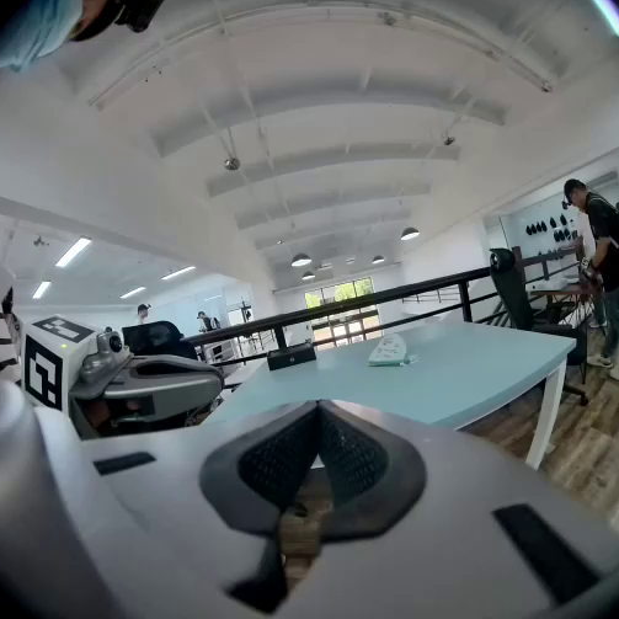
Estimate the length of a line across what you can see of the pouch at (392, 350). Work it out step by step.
Actual span ~ 13.5 cm
Opposite edges: (373, 350), (406, 350)
Span in pixels = 406 - 373 = 33 px
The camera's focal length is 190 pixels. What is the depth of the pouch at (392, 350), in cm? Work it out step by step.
Depth = focal length * actual span / span in pixels = 190 * 13.5 / 33 = 77.7 cm
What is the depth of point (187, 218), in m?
2.800
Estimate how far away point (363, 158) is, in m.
3.242
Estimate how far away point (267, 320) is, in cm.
121.8
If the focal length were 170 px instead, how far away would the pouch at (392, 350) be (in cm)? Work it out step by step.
Depth = focal length * actual span / span in pixels = 170 * 13.5 / 33 = 69.5 cm
